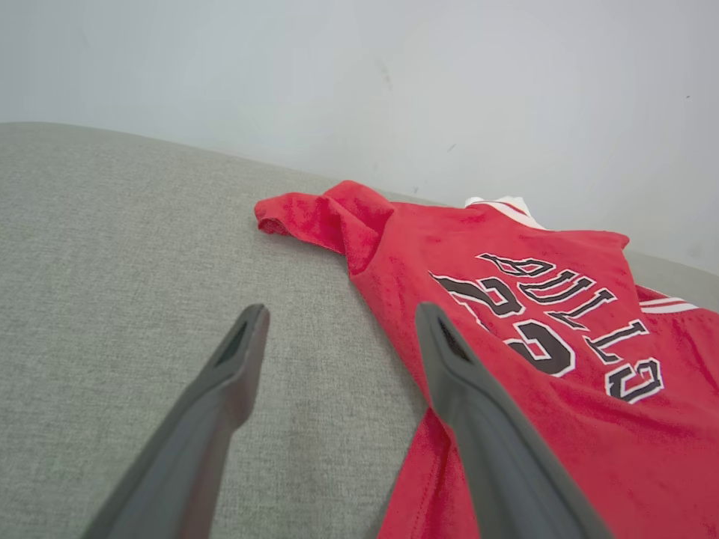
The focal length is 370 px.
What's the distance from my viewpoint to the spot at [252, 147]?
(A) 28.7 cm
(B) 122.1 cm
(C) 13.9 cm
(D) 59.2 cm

D

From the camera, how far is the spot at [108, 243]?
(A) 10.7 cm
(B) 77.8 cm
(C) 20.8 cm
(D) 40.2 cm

C

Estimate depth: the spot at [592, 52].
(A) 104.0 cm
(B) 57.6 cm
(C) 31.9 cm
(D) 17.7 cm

B

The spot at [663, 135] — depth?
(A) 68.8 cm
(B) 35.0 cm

A

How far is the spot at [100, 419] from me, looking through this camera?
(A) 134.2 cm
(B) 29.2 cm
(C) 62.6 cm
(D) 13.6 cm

D

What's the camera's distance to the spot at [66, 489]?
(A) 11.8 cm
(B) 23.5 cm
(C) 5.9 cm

A

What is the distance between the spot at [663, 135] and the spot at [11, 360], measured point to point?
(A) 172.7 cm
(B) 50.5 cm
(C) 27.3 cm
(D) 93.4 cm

D

